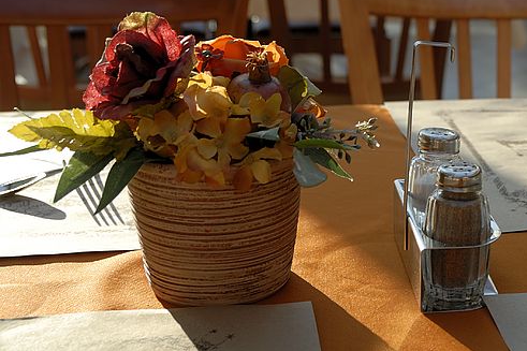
dist the ribbed terracotta pot @ (215, 236) to the glass salt shaker @ (456, 240) = 14 centimeters.
the metal shaker holder overall length = 17 centimeters.
the metal shaker holder span across = 6 centimeters.
sensor-to-ribbed terracotta pot @ (215, 236) distance = 85 centimeters.
the glass salt shaker @ (456, 240) width = 4 centimeters.
the glass salt shaker @ (456, 240) major axis length = 9 centimeters.
